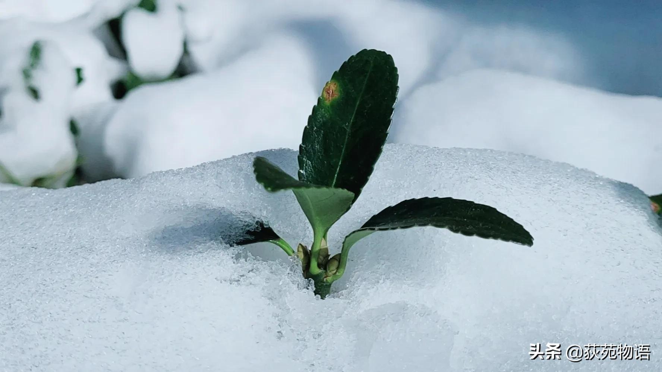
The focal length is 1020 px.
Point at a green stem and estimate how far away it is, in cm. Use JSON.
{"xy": [316, 253], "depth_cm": 36.5}
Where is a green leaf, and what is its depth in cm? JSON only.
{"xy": [441, 217], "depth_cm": 34.5}
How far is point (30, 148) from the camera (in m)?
0.504
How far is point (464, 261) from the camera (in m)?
0.389
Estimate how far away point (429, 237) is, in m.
0.396
